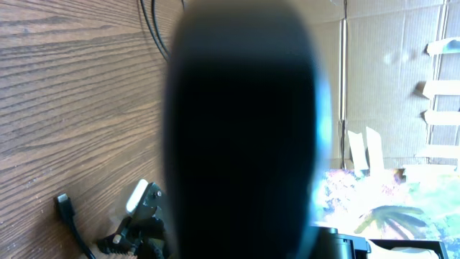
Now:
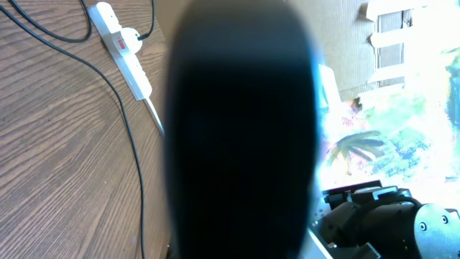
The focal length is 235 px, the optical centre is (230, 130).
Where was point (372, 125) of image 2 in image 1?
[415, 201]
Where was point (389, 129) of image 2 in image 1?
[434, 211]
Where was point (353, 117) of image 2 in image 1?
[394, 187]
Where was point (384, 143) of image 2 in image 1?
[426, 225]
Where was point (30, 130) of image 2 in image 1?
[142, 114]
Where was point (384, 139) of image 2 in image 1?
[426, 221]
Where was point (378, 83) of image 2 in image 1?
[427, 159]
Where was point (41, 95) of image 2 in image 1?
[153, 92]
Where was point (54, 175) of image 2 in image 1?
[145, 152]
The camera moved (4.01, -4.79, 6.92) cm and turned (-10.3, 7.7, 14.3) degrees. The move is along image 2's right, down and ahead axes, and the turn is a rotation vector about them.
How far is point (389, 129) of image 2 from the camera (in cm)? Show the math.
Match in image 1: (434, 211)
Lens distortion: small
Corrected for the turn = (434, 211) rotated by (10.3, -7.7, -14.3) degrees = (387, 119)
Disparity in y = 119 - 129 = -10 px
Pixels from centre = 119 - 130 = -11 px
Depth = (focal length · move down - pixels from centre · move ahead) / disparity = (235 · (-4.79) - (-11) · 6.92) / (-10) = (-1125.65 - (-76.12)) / (-10) = -1049.53 / (-10) = 105.0 cm
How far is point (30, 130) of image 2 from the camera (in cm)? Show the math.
Match in image 1: (142, 114)
Lens distortion: small
Corrected for the turn = (142, 114) rotated by (10.3, -7.7, -14.3) degrees = (95, 97)
Disparity in x = 95 - 30 = 65 px
Pixels from centre = 95 - 230 = -135 px
Depth = (focal length · move right - pixels from centre · move ahead) / disparity = (235 · 4.01 - (-135) · 6.92) / 65 = (942.35 - (-934.2)) / 65 = 1876.55 / 65 = 28.9 cm
